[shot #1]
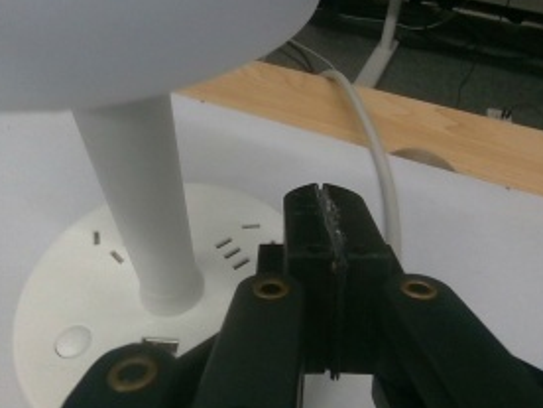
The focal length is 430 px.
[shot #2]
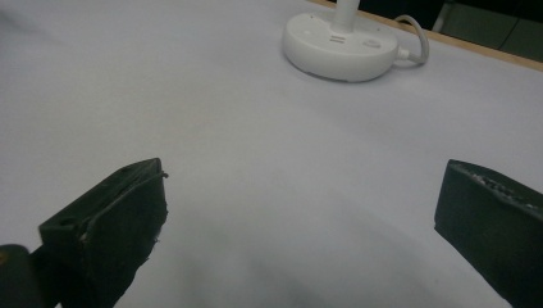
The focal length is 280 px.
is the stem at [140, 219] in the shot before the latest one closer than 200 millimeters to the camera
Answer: Yes.
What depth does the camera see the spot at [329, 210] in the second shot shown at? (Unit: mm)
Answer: 162
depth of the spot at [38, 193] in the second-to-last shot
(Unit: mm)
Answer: 236
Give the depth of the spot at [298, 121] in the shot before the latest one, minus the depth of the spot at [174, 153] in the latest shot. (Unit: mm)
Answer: 137
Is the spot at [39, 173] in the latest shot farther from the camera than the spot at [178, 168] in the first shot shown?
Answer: Yes.
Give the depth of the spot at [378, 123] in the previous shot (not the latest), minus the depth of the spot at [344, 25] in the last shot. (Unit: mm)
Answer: 52
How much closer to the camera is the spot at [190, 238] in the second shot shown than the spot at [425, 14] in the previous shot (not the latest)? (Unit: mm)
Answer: 1618
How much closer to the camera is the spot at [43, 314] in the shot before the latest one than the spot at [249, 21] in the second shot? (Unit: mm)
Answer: 205
